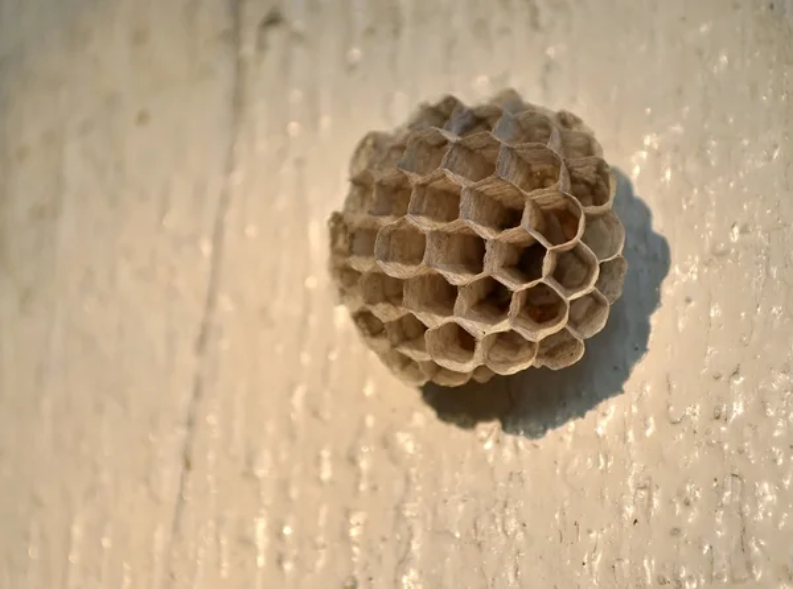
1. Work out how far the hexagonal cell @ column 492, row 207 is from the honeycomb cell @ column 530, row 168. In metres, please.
Best guess: 0.005 m.
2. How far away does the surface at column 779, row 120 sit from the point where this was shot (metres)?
The depth is 0.120 m.
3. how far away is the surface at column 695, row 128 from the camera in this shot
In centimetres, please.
12.2 cm, roughly.
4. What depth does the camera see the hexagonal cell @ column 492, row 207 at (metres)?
I'd estimate 0.115 m.
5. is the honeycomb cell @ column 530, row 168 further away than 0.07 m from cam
Yes
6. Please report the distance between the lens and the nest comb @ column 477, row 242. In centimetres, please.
Looks like 11.7 cm.
